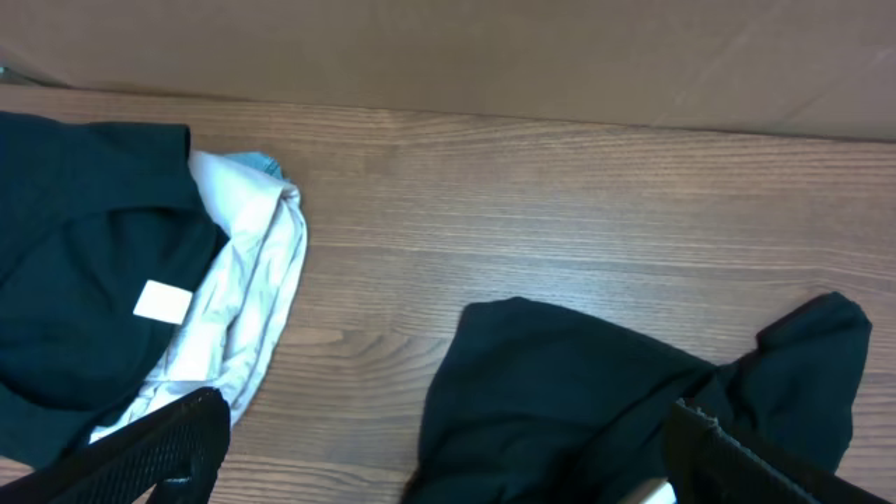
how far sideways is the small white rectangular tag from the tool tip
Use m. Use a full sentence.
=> The left/right gap between the gripper fingers and the small white rectangular tag measures 0.216 metres to the left.
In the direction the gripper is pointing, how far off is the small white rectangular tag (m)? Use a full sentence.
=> In the gripper's forward direction, the gap from the tips to the small white rectangular tag measures 0.220 metres.
